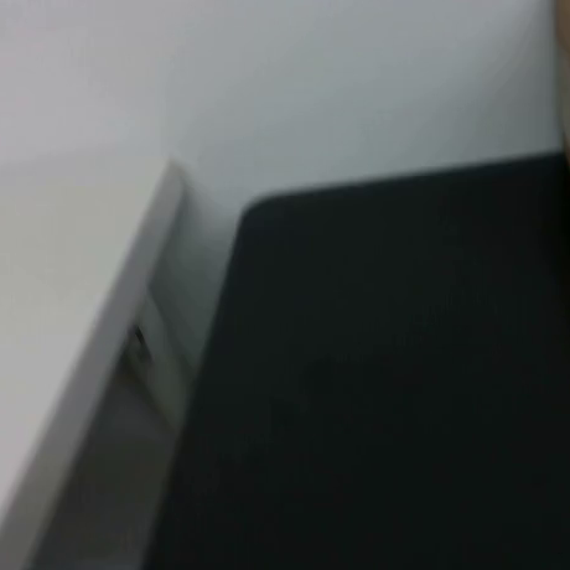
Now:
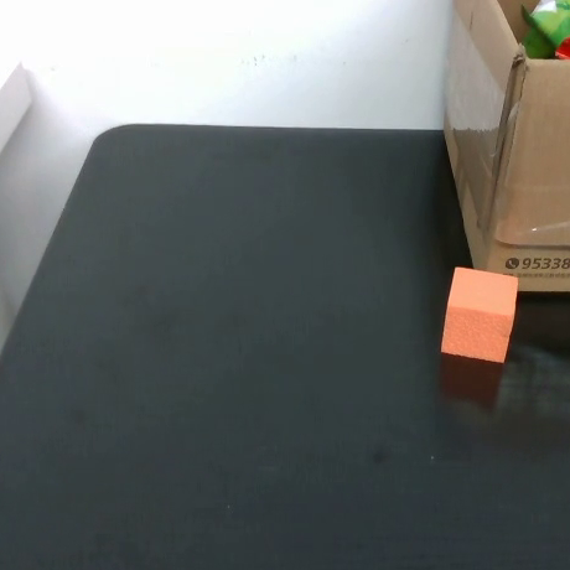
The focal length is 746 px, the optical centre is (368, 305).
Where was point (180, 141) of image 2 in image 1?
[320, 201]
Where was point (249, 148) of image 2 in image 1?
[382, 197]
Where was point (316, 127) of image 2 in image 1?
[441, 167]
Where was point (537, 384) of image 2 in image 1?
out of view
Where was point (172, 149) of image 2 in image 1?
[315, 210]
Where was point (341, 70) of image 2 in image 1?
[458, 111]
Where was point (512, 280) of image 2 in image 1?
out of view
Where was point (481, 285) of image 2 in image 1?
out of view
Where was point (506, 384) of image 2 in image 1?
out of view
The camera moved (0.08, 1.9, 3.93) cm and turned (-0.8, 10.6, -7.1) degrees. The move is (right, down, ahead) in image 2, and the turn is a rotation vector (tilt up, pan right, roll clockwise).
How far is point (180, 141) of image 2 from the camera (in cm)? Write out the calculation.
Match in image 1: (320, 201)
Lens distortion: small
Without the rotation = (320, 201) rotated by (0.8, -10.6, 7.1) degrees = (193, 173)
Parallax in y = 173 − 141 = 32 px
Pixels from centre = 173 − 305 = -132 px
Depth = (focal length × move down − pixels from centre × move ahead) ÷ parallax = (746 × 1.9 − (-132) × 3.93) ÷ 32 = (1417.4 − (-518.76)) ÷ 32 = 1936.16 ÷ 32 = 60.5 cm
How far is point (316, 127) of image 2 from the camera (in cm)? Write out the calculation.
Match in image 1: (441, 167)
Lens distortion: small
Without the rotation = (441, 167) rotated by (0.8, -10.6, 7.1) degrees = (320, 158)
Parallax in y = 158 − 127 = 31 px
Pixels from centre = 158 − 305 = -147 px
Depth = (focal length × move down − pixels from centre × move ahead) ÷ parallax = (746 × 1.9 − (-147) × 3.93) ÷ 31 = (1417.4 − (-577.71)) ÷ 31 = 1995.11 ÷ 31 = 64.4 cm
